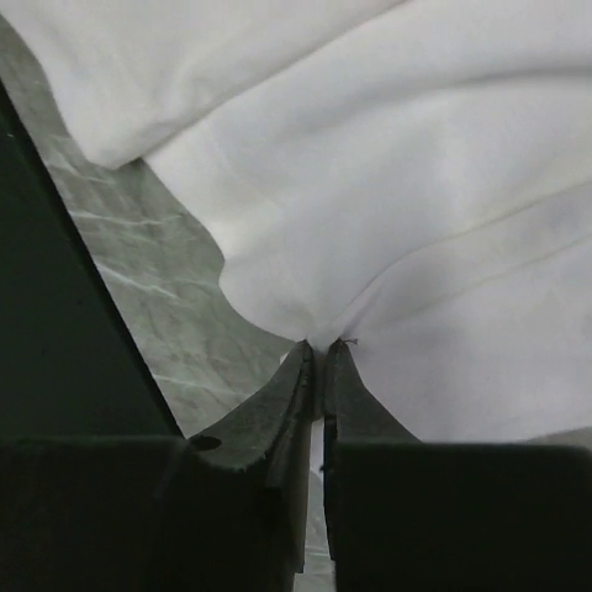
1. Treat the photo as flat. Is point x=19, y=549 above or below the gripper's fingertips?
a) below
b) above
a) below
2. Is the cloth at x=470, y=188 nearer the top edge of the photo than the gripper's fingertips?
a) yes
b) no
a) yes
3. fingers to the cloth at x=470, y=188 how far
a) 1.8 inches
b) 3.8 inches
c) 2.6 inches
c) 2.6 inches
